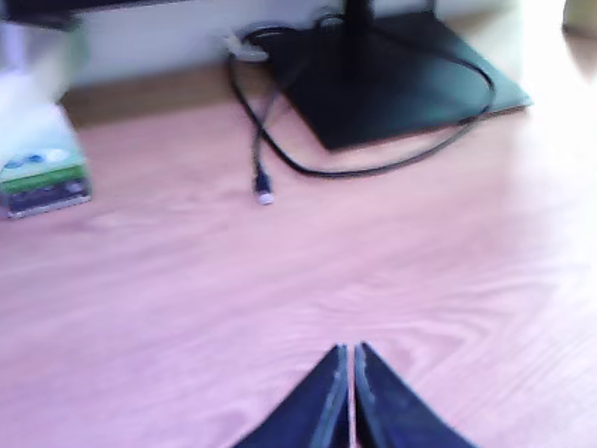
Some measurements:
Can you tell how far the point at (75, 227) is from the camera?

Approx. 0.395 m

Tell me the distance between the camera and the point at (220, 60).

Approx. 0.560 m

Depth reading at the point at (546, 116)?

Approx. 0.505 m

